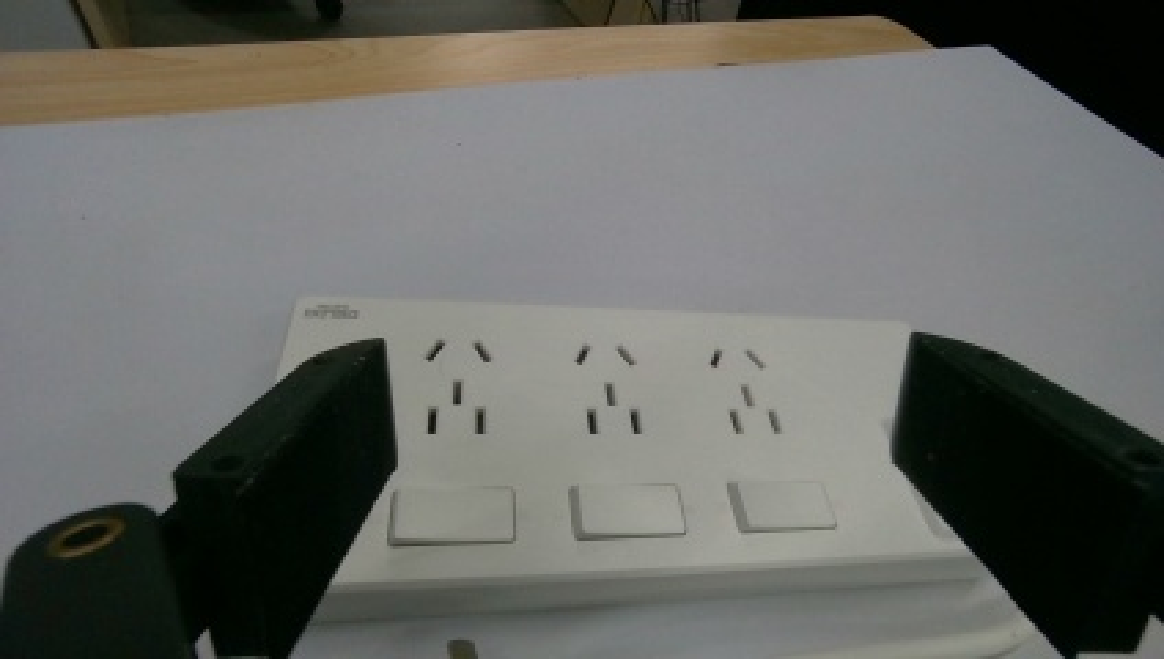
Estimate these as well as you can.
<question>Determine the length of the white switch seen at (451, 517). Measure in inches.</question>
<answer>1.1 in</answer>
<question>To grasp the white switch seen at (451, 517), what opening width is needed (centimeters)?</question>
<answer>1.2 cm</answer>
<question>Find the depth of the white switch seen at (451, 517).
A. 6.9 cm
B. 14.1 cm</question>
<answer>B</answer>
